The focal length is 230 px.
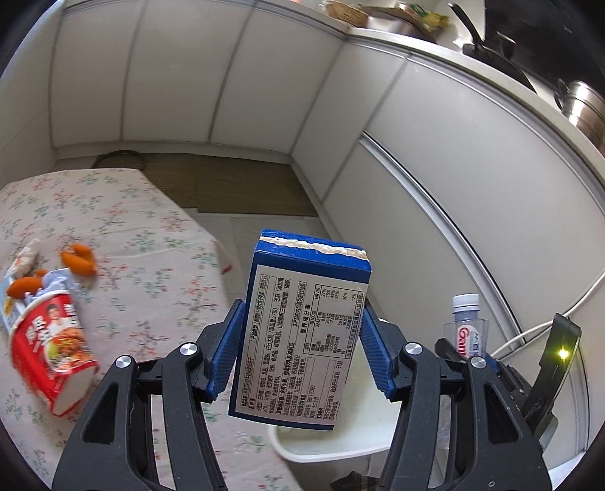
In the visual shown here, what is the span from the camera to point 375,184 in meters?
0.638

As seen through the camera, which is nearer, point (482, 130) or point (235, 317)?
point (235, 317)

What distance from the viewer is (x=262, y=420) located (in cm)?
9.3

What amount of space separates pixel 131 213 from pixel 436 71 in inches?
30.04

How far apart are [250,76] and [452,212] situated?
0.839 meters

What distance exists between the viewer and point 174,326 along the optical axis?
0.243 m

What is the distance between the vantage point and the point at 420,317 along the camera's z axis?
51.2 centimetres

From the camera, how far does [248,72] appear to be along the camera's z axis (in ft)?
2.276

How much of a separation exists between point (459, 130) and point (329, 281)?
1.736 ft

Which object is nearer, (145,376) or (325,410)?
(145,376)

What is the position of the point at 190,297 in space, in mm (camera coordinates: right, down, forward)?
(-148, 66, 279)

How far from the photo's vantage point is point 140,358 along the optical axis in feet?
0.648

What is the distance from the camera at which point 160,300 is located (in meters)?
0.256

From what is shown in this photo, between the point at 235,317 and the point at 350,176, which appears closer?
the point at 235,317

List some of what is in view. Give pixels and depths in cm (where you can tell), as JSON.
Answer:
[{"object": "blue carton", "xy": [299, 329], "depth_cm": 10.1}, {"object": "bottle", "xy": [467, 325]}, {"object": "white bin", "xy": [333, 442], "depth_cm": 33.5}, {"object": "floral tablecloth", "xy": [125, 272], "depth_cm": 25.4}, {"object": "pan", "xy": [579, 102]}, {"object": "red noodle cup", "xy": [51, 348]}]

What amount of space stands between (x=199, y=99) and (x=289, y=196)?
566 millimetres

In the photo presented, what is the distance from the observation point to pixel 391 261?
60.0 centimetres

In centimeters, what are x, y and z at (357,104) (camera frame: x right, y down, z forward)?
(18.8, -48.3, 66.8)
